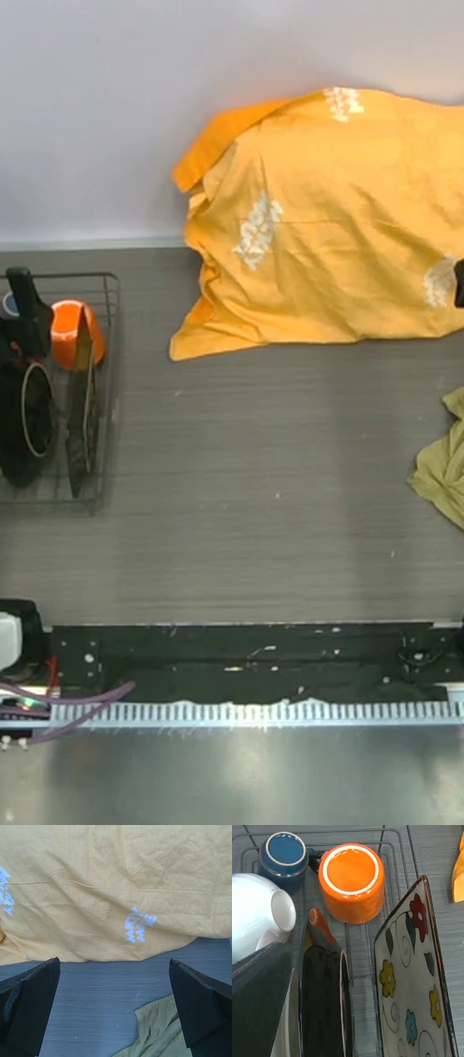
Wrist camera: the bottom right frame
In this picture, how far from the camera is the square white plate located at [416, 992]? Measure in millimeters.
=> 296
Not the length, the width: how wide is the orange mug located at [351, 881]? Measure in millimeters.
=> 80
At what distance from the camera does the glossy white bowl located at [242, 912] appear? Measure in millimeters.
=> 360
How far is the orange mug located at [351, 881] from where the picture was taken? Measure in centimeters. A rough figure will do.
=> 40
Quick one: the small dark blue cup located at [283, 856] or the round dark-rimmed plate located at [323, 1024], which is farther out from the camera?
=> small dark blue cup
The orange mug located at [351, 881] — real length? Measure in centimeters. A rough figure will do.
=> 11
